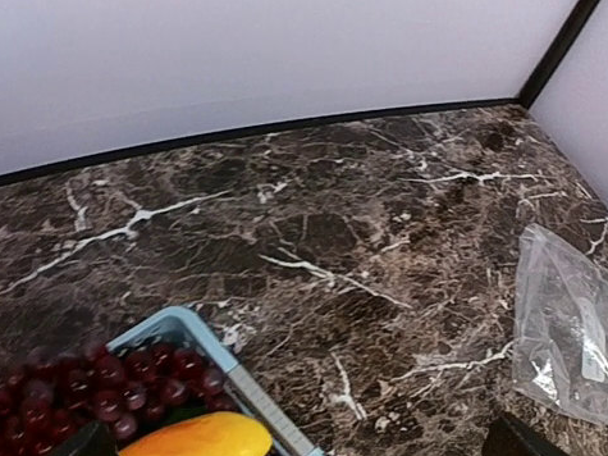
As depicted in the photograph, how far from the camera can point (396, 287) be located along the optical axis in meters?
0.467

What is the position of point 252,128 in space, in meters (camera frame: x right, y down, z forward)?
(-0.069, -0.133, 0.579)

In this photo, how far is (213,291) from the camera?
1.354ft

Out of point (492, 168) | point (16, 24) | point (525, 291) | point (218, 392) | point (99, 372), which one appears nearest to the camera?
point (99, 372)

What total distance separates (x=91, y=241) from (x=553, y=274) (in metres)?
0.546

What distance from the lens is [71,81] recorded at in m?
0.400

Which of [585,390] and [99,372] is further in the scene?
[585,390]

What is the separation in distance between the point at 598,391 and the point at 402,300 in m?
0.288

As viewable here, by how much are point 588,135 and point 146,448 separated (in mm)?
900

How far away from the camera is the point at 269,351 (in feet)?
1.287

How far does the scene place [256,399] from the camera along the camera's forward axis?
28.3 centimetres

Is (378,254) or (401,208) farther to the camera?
(401,208)

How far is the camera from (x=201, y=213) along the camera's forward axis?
46.2 centimetres

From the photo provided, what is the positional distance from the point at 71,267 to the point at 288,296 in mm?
218

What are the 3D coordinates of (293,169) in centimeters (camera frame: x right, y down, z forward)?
(-1.2, -7.1, 53.1)

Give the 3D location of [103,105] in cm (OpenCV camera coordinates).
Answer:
(-22.5, -13.6, 44.5)

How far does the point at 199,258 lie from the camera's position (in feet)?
1.412

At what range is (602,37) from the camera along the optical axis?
657mm

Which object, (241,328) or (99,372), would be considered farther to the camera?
(241,328)

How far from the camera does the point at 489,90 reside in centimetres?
78.0

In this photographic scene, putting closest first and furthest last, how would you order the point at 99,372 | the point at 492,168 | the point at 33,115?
the point at 99,372, the point at 33,115, the point at 492,168

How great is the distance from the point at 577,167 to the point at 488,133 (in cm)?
26.8

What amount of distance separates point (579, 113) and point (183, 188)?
2.521 ft
